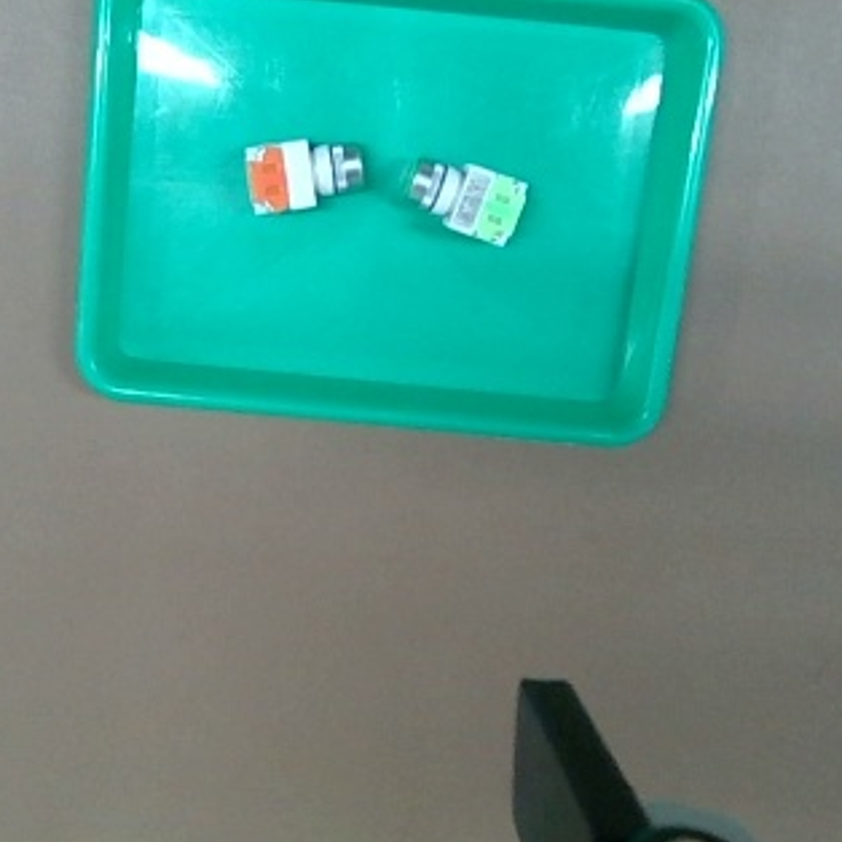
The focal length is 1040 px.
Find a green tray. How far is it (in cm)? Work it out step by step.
Pixel: (341, 309)
Endpoints: (89, 164), (692, 221)
Size in the image = √((692 - 89)² + (221 - 164)²) = 606 px
True size ≈ 33.8 cm
Depth = focal length · true size / size in the image = 1040 · 33.8 / 606 = 58.0 cm
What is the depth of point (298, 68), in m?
0.584
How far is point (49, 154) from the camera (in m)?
0.597
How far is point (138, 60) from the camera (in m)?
0.584
